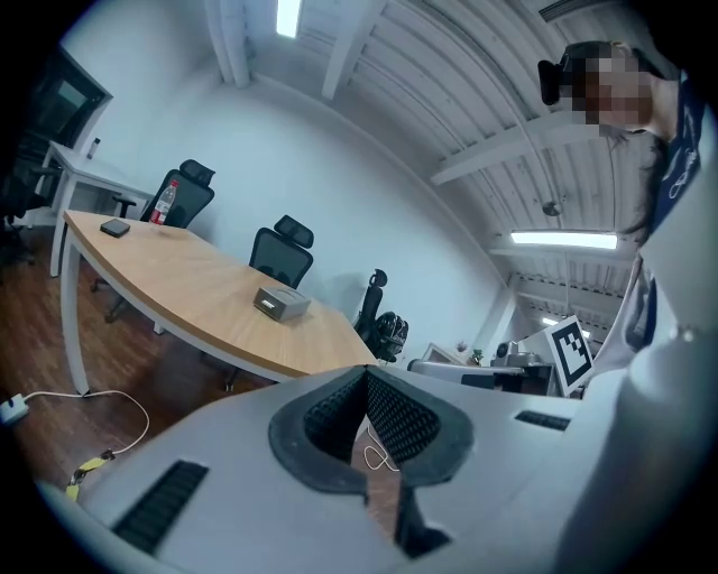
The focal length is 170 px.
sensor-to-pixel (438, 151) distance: 1.80 m
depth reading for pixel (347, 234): 1.93 m
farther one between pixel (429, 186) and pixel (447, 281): pixel (447, 281)
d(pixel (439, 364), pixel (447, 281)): 2.77 m
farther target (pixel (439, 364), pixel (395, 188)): pixel (395, 188)
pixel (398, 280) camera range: 2.26 m
